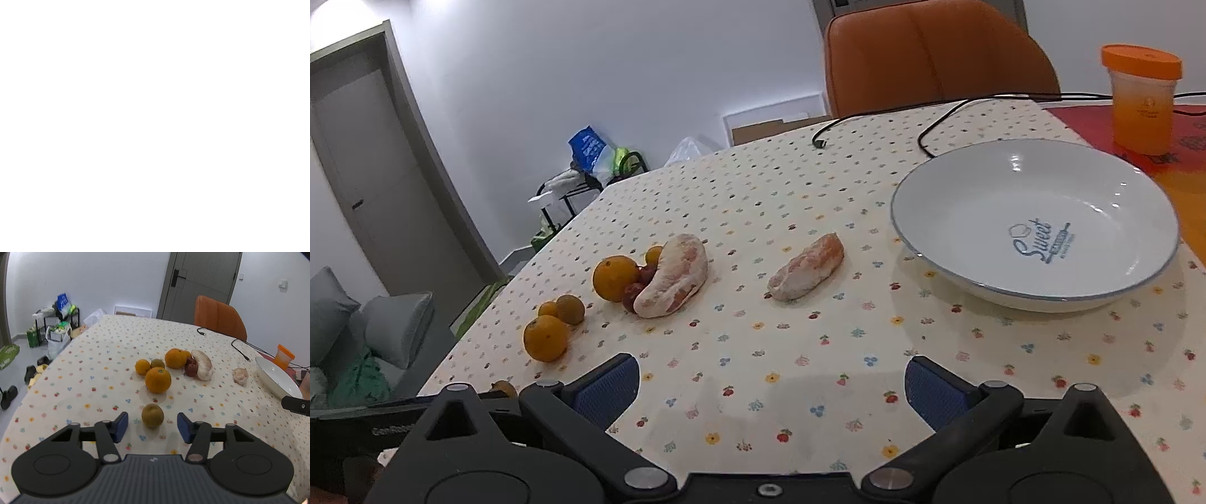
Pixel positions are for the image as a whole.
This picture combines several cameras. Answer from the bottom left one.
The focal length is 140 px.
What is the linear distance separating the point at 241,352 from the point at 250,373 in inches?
5.51

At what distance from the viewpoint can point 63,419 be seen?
14.4cm

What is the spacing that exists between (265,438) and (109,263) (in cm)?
186.4

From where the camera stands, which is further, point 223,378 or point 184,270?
point 184,270

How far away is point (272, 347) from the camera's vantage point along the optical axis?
2.855 ft

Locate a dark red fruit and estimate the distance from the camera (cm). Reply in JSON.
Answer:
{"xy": [191, 369], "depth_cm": 25.8}

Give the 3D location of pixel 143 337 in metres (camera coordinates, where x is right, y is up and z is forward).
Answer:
(-0.026, 0.118, 0.371)

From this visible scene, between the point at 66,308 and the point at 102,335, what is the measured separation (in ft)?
4.947

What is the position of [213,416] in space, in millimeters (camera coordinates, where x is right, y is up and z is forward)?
(88, -50, 196)

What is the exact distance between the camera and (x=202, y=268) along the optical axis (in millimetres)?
1236

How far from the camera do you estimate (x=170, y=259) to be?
1.175 metres

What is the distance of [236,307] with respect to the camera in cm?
136.5

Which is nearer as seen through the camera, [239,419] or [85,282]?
[239,419]

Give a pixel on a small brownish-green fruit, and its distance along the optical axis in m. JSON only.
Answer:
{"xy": [152, 415], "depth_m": 0.156}

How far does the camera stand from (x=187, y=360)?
0.913 ft

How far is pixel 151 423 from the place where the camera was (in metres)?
0.156

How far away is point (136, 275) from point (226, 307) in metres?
1.132

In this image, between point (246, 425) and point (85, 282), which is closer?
point (246, 425)

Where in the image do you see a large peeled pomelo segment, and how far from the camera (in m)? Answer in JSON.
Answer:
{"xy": [203, 365], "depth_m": 0.270}

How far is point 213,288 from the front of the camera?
138.5 centimetres

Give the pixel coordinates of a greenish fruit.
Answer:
[157, 363]

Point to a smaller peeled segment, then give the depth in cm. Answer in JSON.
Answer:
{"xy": [240, 375], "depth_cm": 28.4}
